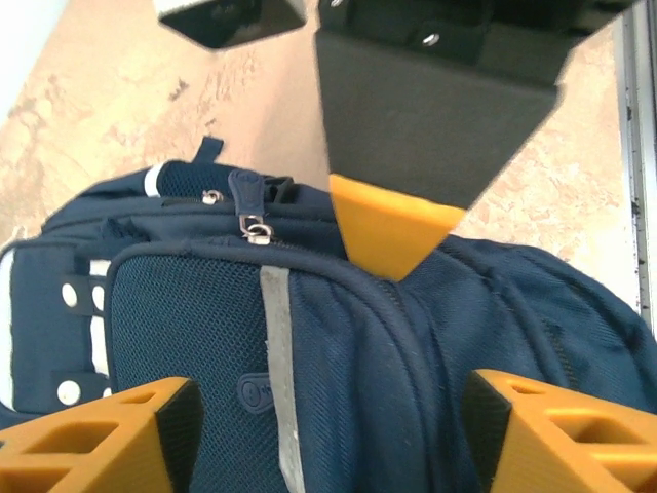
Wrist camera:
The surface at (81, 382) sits 262 mm from the camera.
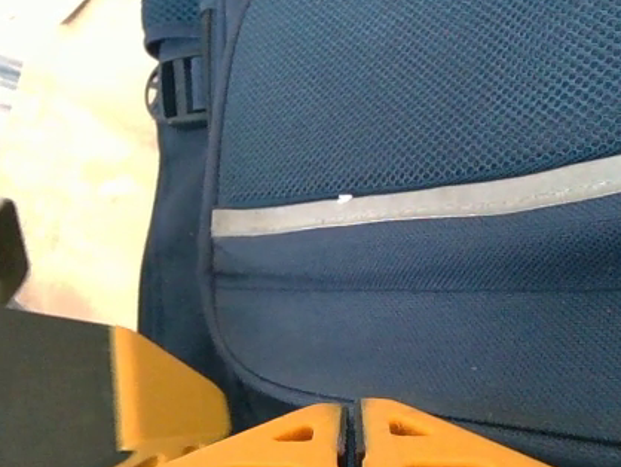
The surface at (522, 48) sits 141 mm from the camera.
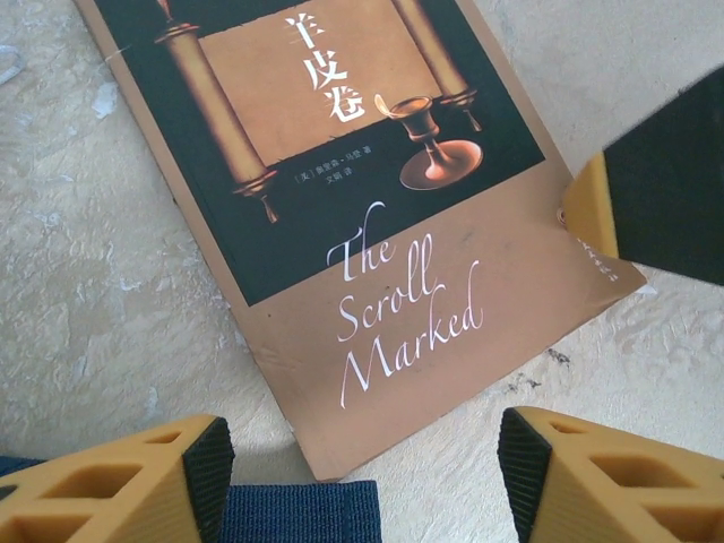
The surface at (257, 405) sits 155 mm from the camera.
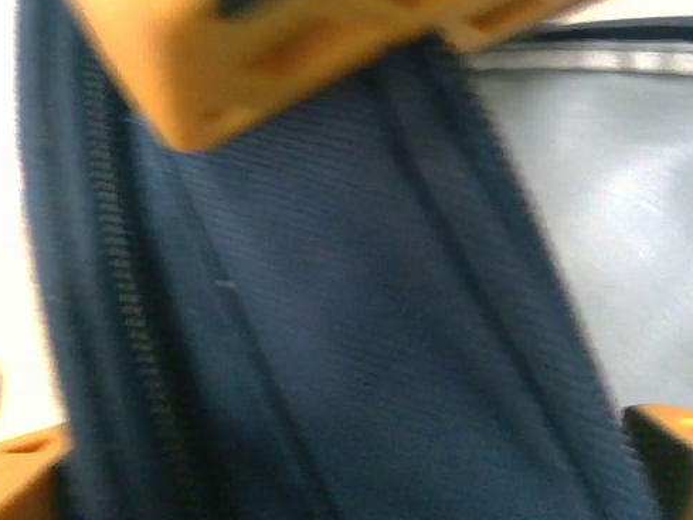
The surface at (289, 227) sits 64 mm from the camera.
